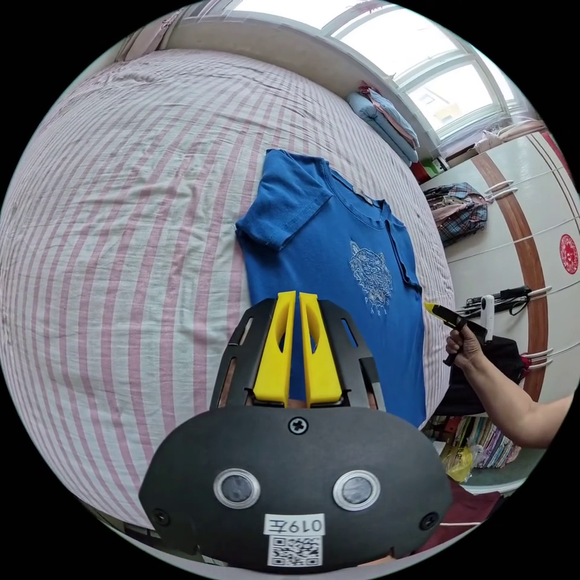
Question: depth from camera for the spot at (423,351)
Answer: 41.4 cm

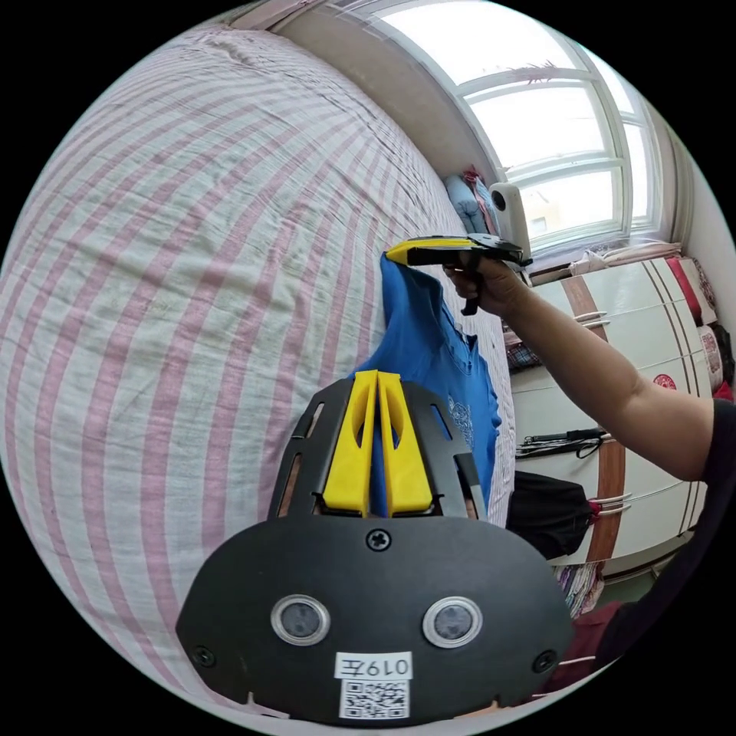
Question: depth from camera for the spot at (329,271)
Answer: 19.5 cm

